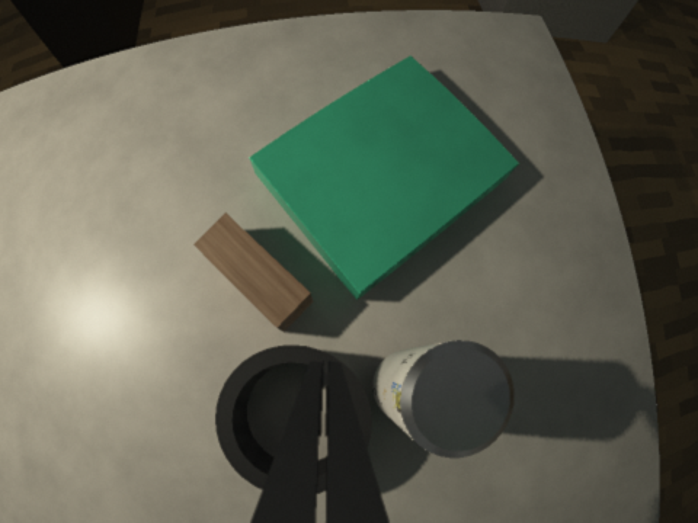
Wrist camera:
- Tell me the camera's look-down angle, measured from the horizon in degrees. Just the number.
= 76
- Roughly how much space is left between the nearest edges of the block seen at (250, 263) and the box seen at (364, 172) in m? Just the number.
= 0.026
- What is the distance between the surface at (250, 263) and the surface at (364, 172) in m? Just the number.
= 0.105
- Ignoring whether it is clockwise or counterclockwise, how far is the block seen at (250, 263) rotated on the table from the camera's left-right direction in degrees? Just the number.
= 43
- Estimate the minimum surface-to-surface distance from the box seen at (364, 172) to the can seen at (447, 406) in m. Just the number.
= 0.047
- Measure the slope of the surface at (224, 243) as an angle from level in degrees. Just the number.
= 0
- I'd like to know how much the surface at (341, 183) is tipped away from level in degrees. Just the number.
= 0
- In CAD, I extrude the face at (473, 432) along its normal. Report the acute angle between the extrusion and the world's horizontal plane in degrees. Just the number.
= 90
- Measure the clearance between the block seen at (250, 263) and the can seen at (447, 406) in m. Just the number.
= 0.067
